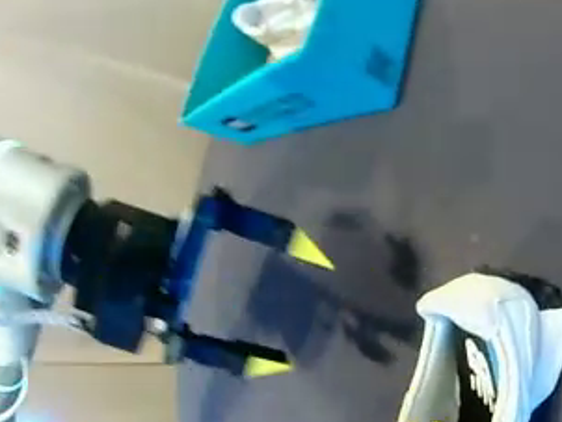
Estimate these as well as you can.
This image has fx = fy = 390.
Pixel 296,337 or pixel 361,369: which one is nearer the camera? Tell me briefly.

Of pixel 296,337 and pixel 361,369, the one in front from the camera's view is pixel 361,369.

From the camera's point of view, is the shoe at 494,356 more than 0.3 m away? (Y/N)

N

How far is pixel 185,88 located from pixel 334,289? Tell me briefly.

Pixel 185,88 and pixel 334,289 are 1.578 m apart.

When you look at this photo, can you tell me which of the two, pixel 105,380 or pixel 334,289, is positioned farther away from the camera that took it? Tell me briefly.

As for pixel 105,380 and pixel 334,289, the farther away is pixel 105,380.

